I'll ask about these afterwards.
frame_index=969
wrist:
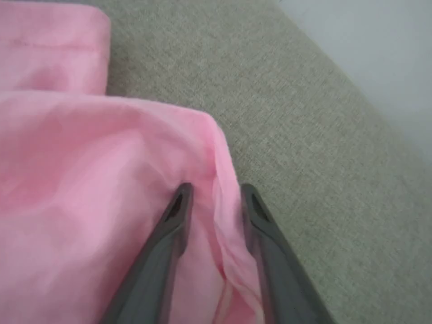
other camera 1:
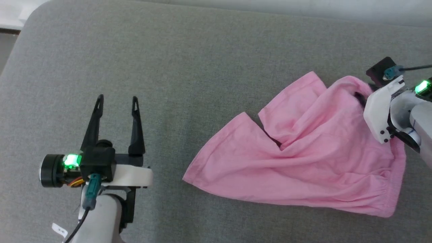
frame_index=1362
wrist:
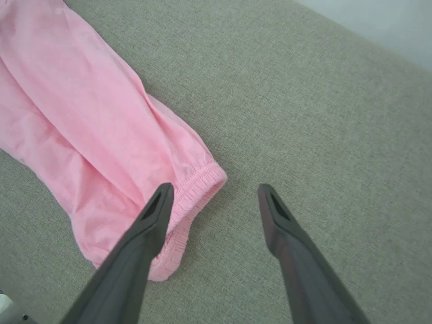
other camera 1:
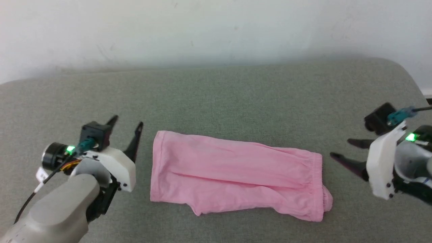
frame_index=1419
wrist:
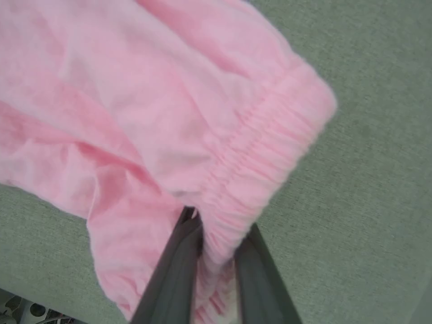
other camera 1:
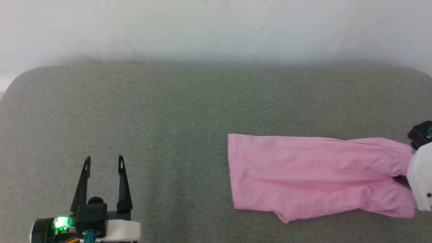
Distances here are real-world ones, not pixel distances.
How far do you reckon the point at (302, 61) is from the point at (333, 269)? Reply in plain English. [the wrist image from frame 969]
approx 5.8 inches
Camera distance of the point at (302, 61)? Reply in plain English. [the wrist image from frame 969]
Estimated at 6.7 inches.
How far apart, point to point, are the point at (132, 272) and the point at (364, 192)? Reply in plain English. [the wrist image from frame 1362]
My estimate is 9.2 inches.
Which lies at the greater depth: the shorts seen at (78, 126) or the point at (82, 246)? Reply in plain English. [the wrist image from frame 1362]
The shorts seen at (78, 126) are the farther one.
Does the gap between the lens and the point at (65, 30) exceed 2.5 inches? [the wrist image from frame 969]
Yes
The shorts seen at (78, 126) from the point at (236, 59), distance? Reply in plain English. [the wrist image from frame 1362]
Roughly 7.3 inches.
